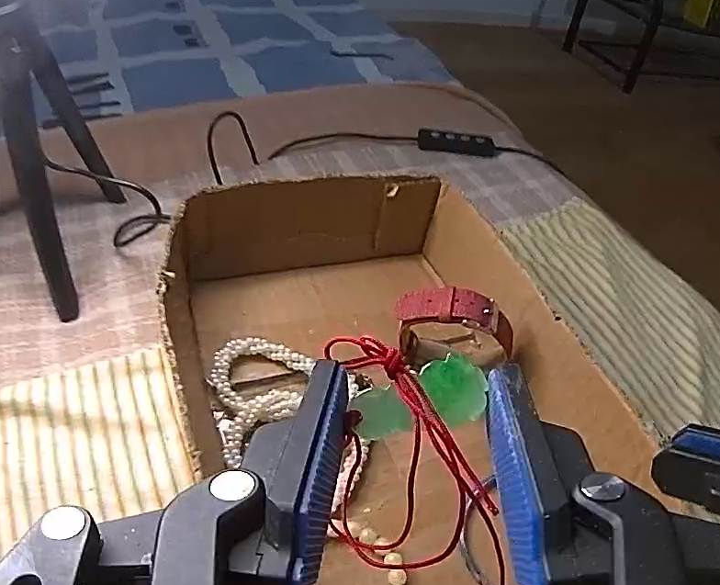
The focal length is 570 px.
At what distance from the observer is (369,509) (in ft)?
0.802

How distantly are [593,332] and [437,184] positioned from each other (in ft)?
0.455

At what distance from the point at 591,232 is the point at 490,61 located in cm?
136.0

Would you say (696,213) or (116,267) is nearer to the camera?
(116,267)

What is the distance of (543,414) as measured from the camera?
10.94 inches

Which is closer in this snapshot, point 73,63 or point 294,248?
point 294,248

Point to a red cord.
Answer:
(438,474)

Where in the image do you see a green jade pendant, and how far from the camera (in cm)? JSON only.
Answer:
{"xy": [452, 390], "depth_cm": 12.3}

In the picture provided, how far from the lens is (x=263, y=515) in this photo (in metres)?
0.080

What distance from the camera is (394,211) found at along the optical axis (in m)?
0.345

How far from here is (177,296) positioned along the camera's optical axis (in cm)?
27.0

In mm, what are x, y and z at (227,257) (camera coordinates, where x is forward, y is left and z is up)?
(327, 78, 20)

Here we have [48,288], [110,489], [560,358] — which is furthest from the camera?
[48,288]

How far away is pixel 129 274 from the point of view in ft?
1.096

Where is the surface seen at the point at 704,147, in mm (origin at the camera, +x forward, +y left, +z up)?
(1408, -1013, 412)

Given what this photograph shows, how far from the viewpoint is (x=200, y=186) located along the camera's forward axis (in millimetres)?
402

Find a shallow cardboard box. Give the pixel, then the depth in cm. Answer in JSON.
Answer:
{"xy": [309, 234], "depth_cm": 33.8}

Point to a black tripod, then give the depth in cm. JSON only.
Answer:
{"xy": [26, 170], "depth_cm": 26.9}

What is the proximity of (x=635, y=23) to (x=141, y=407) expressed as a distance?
96.91 inches

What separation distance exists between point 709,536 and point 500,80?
1.593m

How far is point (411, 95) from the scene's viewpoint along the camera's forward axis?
0.564 m
